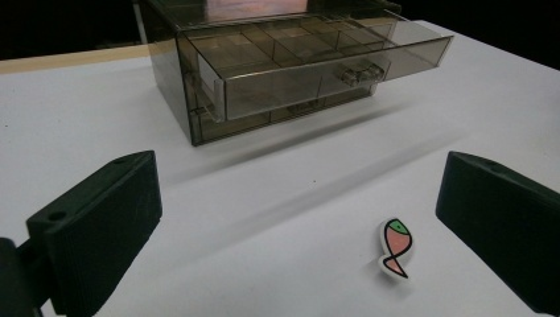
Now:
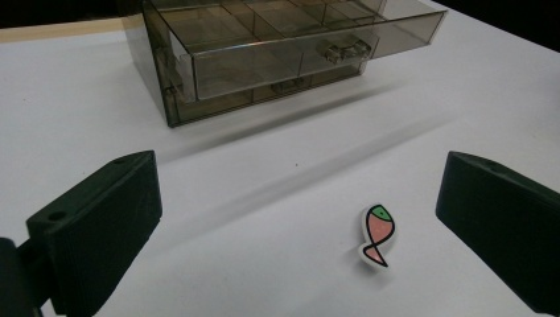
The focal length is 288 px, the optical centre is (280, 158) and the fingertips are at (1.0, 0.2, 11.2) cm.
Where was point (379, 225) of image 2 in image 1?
[396, 238]
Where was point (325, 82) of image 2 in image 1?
[337, 103]
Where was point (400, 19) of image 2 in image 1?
[411, 44]
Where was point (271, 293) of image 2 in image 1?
[295, 303]
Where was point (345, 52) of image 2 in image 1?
[360, 75]
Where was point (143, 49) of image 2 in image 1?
[170, 74]
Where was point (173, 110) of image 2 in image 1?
[197, 130]
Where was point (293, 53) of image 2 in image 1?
[311, 77]
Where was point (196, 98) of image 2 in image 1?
[225, 118]
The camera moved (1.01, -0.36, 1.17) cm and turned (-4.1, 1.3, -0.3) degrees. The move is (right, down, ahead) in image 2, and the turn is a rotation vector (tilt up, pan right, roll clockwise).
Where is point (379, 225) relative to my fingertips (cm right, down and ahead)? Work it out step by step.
In image 1: (396, 238)
Lens distortion: small
With the camera's turn undone = (396, 238) rotated by (4.1, -1.3, 0.3) degrees = (386, 216)
Parallax in y = 216 − 225 = -9 px, too small to triangulate
Depth by eye ≈ 19.4 cm
Right of the camera = (x − centre x) × depth / focal length = (379 − 280) × 19.4 / 288 = 6.7 cm
Down from the camera = (y − centre y) × depth / focal length = (225 − 158) × 19.4 / 288 = 4.5 cm
From the fingertips = (right, down, depth) − fingertips = (6.7, 4.5, 19.4) − (1.0, 0.2, 11.2) = (5.7, 4.3, 8.2) cm
Between the fingers? no
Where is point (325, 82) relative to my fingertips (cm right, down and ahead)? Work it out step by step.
In image 1: (337, 103)
Lens distortion: small
With the camera's turn undone = (337, 103) rotated by (4.1, -1.3, 0.3) degrees = (331, 82)
Parallax in x = 331 − 325 = 6 px, too small to triangulate
Depth by eye ≈ 32.1 cm
Right of the camera = (x − centre x) × depth / focal length = (325 − 280) × 32.1 / 288 = 5.0 cm
Down from the camera = (y − centre y) × depth / focal length = (82 − 158) × 32.1 / 288 = -8.5 cm
From the fingertips = (right, down, depth) − fingertips = (5.0, -8.5, 32.1) − (1.0, 0.2, 11.2) = (4.0, -8.7, 20.9) cm
Between the fingers? no
